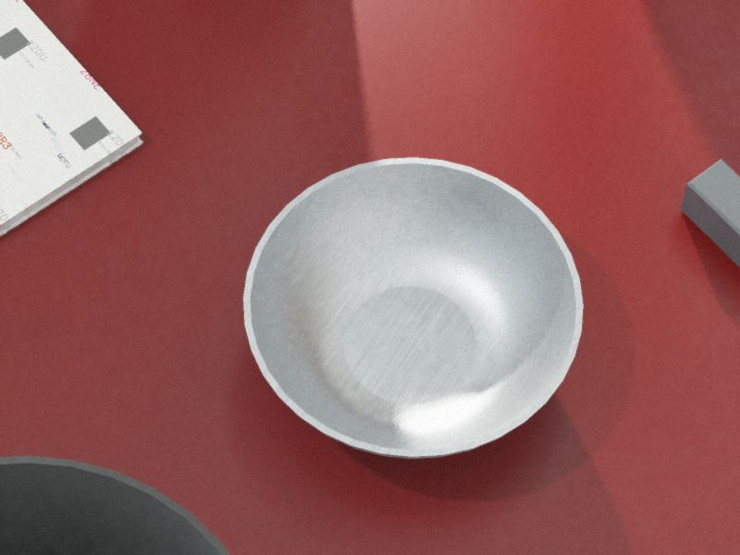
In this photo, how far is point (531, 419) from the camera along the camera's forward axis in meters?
1.008

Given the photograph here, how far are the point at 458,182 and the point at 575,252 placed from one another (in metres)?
0.070

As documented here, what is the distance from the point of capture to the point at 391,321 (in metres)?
1.026

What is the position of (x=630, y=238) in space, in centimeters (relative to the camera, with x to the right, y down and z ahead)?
(12.3, -1.9, 105.5)

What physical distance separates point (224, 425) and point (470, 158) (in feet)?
0.599

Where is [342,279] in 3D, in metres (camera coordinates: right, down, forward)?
(-0.013, 0.001, 1.032)

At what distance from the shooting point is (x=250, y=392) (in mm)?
1012

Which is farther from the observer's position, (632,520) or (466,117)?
(466,117)

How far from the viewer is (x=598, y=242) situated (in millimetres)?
1053

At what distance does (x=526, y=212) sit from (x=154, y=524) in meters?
0.237

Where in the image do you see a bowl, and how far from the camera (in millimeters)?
(413, 307), 1030 millimeters

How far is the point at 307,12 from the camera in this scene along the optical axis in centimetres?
111.5

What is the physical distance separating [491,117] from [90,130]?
0.636 feet

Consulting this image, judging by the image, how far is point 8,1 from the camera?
1.104m

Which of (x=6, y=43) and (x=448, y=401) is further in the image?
(x=6, y=43)

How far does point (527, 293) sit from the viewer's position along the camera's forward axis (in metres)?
1.019

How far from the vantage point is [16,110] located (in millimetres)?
1073

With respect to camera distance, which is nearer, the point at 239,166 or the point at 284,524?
the point at 284,524
